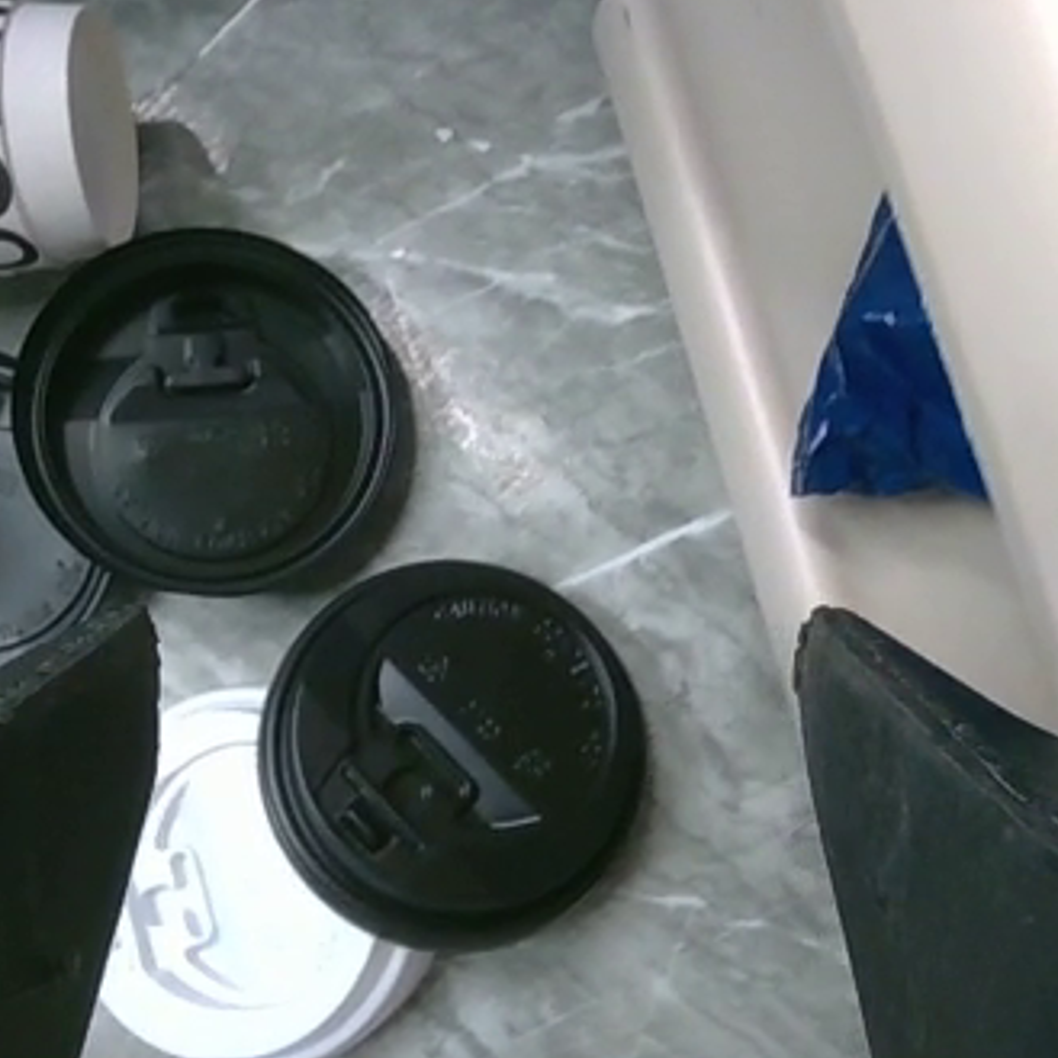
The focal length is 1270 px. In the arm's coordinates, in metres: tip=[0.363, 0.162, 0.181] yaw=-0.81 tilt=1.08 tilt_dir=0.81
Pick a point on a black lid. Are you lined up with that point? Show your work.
Black lid: at (451, 715)
Spot straight below the gripper: (560, 687)
Gap right in the image ≈ -0.024 m
Gap up in the image ≈ -0.006 m
Image right, in the arm's axes = (cos(yaw), sin(yaw)) = (cos(-0.81), sin(-0.81)) = (0.689, -0.724)
Image up, in the arm's axes = (-sin(yaw), cos(yaw)) = (0.724, 0.689)
Move = gap right × image right + gap up × image up = -0.024 × (0.689, -0.724) + (-0.006) × (0.724, 0.689) = (-0.021, 0.013) m
Target = tip + move = (0.363, 0.162) + (-0.021, 0.013) = (0.342, 0.175) m
Length of the move = √((-0.021)² + 0.013²) = 0.025 m
Lined up (within 0.02 m)? 0.025 ≥ 0.02, so no
